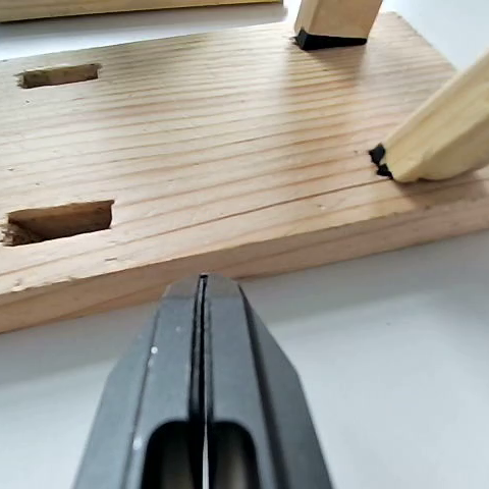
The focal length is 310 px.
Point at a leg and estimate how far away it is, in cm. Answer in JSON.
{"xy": [326, 22], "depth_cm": 16.0}
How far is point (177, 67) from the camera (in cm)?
16.1
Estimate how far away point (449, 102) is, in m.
0.098
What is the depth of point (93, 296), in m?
0.113
